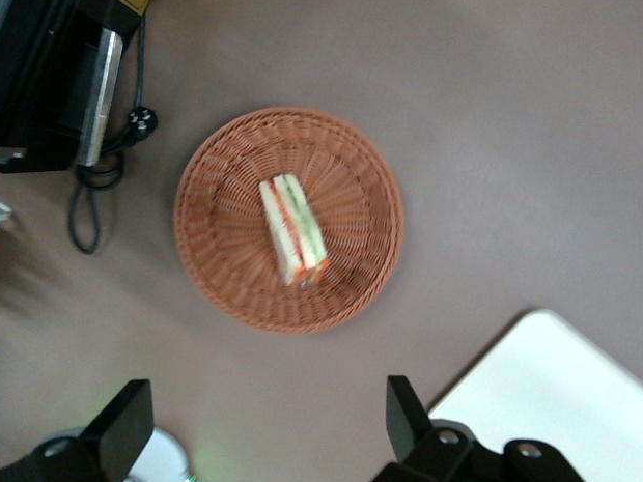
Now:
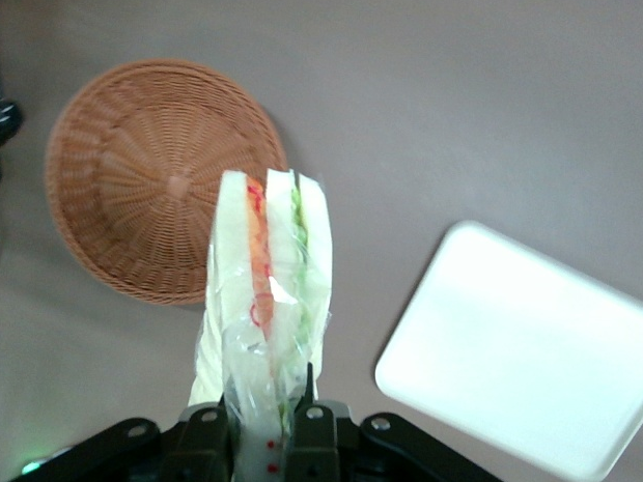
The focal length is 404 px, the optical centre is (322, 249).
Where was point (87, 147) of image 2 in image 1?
[216, 171]
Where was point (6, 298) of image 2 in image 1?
[103, 285]
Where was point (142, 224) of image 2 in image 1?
[249, 249]
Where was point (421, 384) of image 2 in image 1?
hidden
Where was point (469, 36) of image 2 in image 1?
[594, 143]
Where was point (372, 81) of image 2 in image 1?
[494, 164]
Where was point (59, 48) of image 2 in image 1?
[206, 67]
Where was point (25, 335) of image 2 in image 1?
[113, 322]
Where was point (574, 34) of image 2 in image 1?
out of view
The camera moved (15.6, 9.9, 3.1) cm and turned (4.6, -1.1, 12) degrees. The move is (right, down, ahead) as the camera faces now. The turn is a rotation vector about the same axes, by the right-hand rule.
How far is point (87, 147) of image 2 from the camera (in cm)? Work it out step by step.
Match in image 1: (216, 171)
Lens distortion: small
With the camera's turn undone = (216, 171) rotated by (-4.6, 1.1, -12) degrees = (215, 227)
Parallax in x = 215 - 87 = 128 px
Pixels from centre = 215 - 322 = -107 px
Depth = (focal length * move right - pixels from centre * move ahead) / parallax = (404 * 15.6 - (-107) * 3.1) / 128 = (6302.4 - (-331.7)) / 128 = 6634.1 / 128 = 51.8 cm
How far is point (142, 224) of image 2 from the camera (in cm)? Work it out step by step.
Match in image 1: (249, 249)
Lens distortion: small
With the camera's turn undone = (249, 249) rotated by (-4.6, 1.1, -12) degrees = (262, 296)
Parallax in x = 262 - 142 = 120 px
Pixels from centre = 262 - 322 = -60 px
Depth = (focal length * move right - pixels from centre * move ahead) / parallax = (404 * 15.6 - (-60) * 3.1) / 120 = (6302.4 - (-186)) / 120 = 6488.4 / 120 = 54.1 cm
